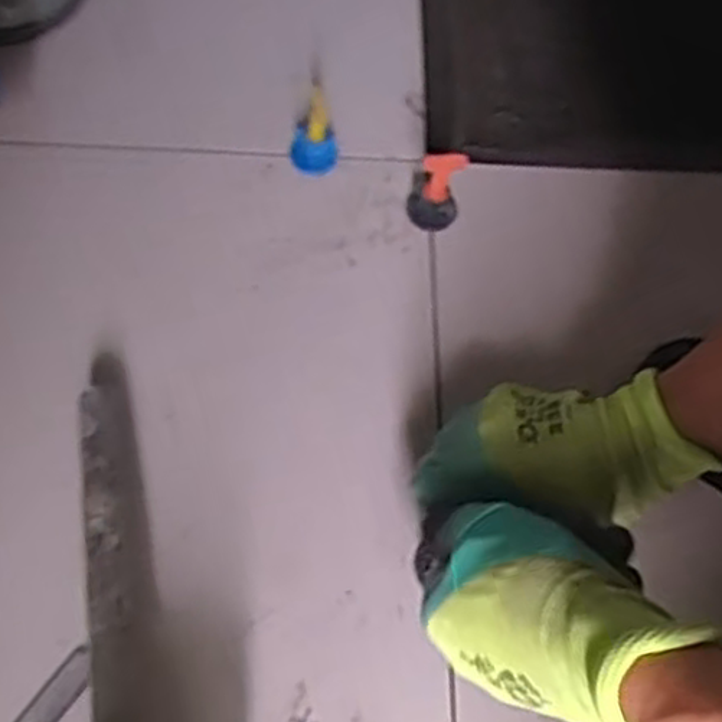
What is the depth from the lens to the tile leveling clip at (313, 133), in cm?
61.7
